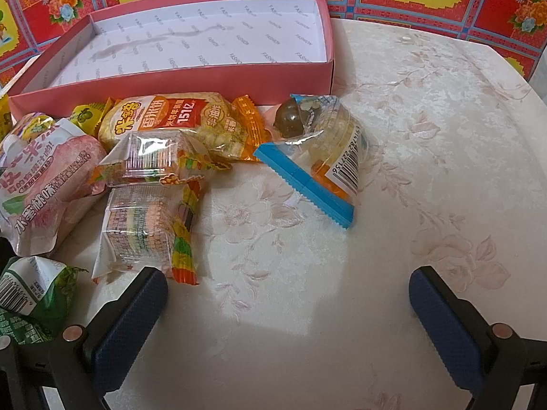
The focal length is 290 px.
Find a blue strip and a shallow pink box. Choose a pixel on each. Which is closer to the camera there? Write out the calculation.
Blue strip: pixel (328, 202), depth ~ 12.4 cm
Shallow pink box: pixel (261, 43), depth ~ 23.1 cm
Depths: 12.4 < 23.1
Closer: blue strip
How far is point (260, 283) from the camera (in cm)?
11.3
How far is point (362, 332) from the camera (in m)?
0.101
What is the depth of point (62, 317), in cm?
9.0
